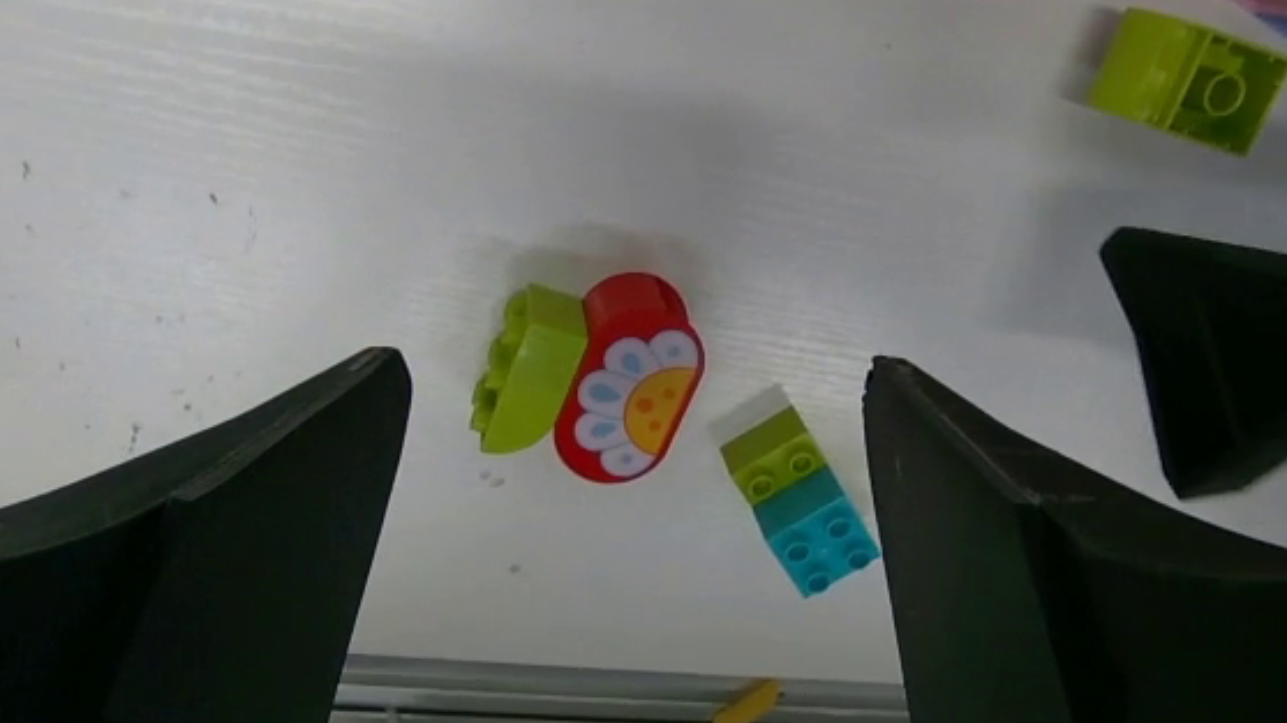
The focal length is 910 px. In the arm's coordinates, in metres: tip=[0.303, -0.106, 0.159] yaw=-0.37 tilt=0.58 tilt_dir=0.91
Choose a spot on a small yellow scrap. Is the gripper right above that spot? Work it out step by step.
Small yellow scrap: pixel (761, 696)
Spot straight below the gripper: (560, 173)
Error right in the picture ≈ 0.078 m
Error up in the picture ≈ -0.232 m
Picture right, in the arm's axes = (cos(yaw), sin(yaw)) = (cos(-0.37), sin(-0.37)) = (0.932, -0.362)
Picture up, in the arm's axes = (-sin(yaw), cos(yaw)) = (0.362, 0.932)
Move = error right × picture right + error up × picture up = 0.078 × (0.932, -0.362) + (-0.232) × (0.362, 0.932) = (-0.011, -0.244) m
Target = tip + move = (0.303, -0.106) + (-0.011, -0.244) = (0.292, -0.350) m
Length of the move = √((-0.011)² + (-0.244)²) = 0.244 m
Lined up (within 0.02 m)? 0.244 ≥ 0.02, so no
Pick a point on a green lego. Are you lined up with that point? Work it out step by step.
Green lego: pixel (1177, 77)
Spot straight below the gripper: (560, 173)
Error right in the picture ≈ 0.179 m
Error up in the picture ≈ 0.033 m
Picture right, in the arm's axes = (cos(yaw), sin(yaw)) = (cos(-0.37), sin(-0.37)) = (0.932, -0.362)
Picture up, in the arm's axes = (-sin(yaw), cos(yaw)) = (0.362, 0.932)
Move = error right × picture right + error up × picture up = 0.179 × (0.932, -0.362) + 0.033 × (0.362, 0.932) = (0.179, -0.034) m
Target = tip + move = (0.303, -0.106) + (0.179, -0.034) = (0.482, -0.140) m
Length of the move = √(0.179² + (-0.034)²) = 0.182 m
Lined up (within 0.02 m)? 0.182 ≥ 0.02, so no
